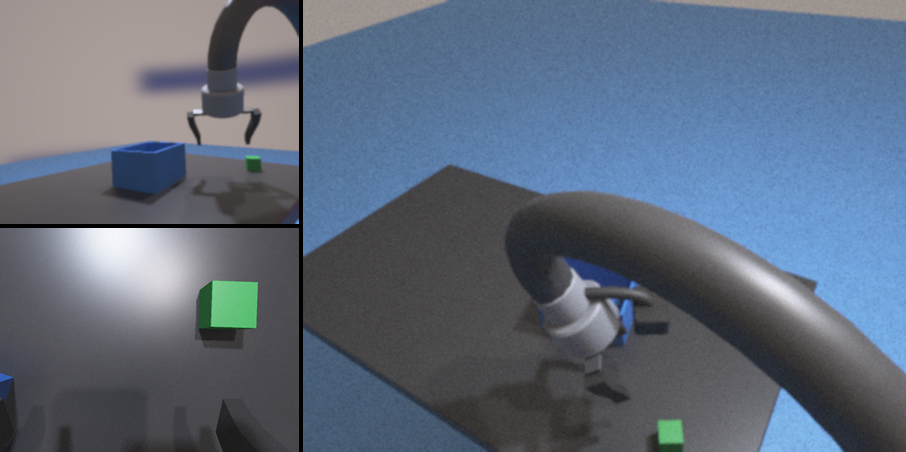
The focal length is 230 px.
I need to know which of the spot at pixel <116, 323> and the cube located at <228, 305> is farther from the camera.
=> The spot at pixel <116, 323> is the more distant one.
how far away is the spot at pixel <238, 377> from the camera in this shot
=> It's 17.8 centimetres away.
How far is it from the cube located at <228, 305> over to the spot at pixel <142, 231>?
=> My estimate is 8.6 centimetres.
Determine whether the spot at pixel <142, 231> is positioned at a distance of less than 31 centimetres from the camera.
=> yep
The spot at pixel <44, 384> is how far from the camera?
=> Around 17.0 centimetres.
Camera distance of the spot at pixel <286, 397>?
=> 18.0 centimetres.
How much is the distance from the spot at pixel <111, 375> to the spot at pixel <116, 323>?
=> 4.0 centimetres or so.
